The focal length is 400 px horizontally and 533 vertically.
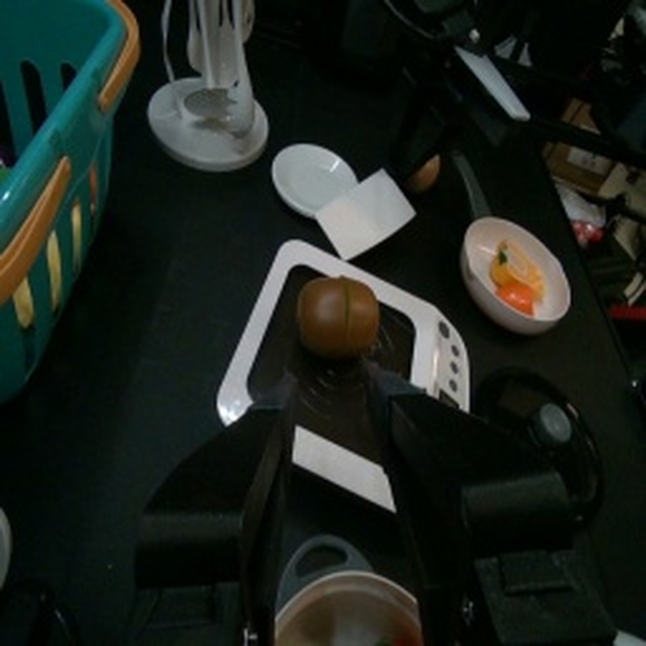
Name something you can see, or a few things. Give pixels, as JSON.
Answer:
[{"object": "white tray", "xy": [266, 331]}, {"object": "teal basket", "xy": [59, 190]}, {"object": "white stand", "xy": [210, 114]}]

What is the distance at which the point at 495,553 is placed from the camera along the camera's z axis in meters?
0.07

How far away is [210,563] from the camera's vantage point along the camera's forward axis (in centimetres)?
6.9

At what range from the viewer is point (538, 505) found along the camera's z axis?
72mm
